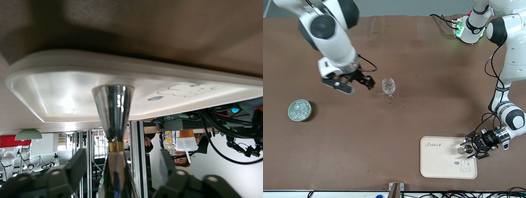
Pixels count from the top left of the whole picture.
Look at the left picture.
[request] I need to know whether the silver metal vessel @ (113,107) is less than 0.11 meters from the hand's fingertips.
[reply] yes
